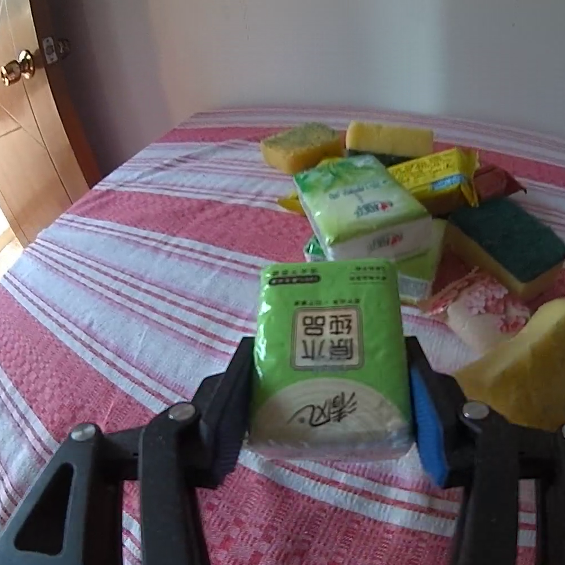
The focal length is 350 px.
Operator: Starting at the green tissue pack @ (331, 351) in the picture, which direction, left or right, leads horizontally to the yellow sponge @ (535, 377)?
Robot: right
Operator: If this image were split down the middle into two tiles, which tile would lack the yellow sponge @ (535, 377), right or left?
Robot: left
